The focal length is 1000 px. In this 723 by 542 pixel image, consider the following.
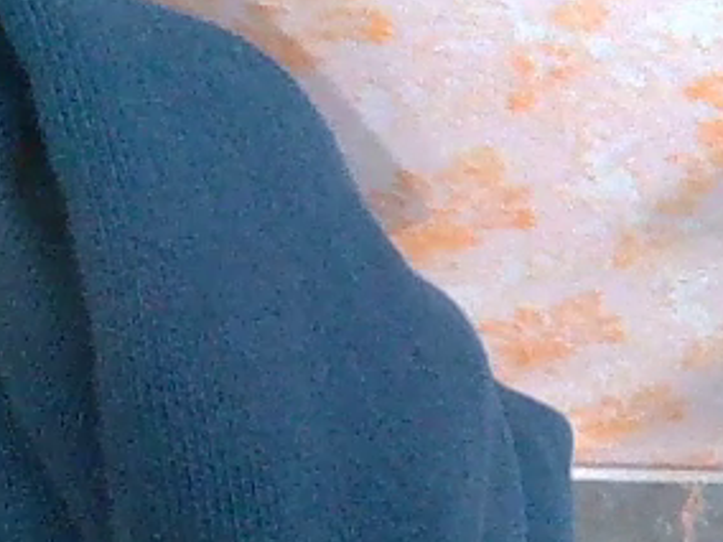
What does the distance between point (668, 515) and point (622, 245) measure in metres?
0.195

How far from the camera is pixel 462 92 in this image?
25.4cm

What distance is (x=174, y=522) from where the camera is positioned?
0.066m

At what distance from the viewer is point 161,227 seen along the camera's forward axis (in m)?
0.073

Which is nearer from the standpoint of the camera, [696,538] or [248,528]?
[248,528]

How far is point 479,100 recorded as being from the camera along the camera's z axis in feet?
0.841

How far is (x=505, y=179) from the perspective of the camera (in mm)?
286

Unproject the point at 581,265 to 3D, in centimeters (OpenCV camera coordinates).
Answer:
(7.2, -0.1, 33.1)

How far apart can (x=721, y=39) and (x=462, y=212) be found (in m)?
0.084

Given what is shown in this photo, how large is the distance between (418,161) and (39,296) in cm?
20.3

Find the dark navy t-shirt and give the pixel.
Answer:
(154,433)

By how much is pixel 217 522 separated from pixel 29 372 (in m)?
0.022

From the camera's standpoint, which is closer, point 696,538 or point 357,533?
point 357,533

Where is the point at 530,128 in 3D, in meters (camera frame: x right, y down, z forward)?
(0.044, -0.037, 0.269)

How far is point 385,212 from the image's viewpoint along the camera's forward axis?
29.2 cm

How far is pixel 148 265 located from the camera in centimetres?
7.1

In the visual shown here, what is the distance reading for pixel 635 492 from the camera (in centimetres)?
46.4
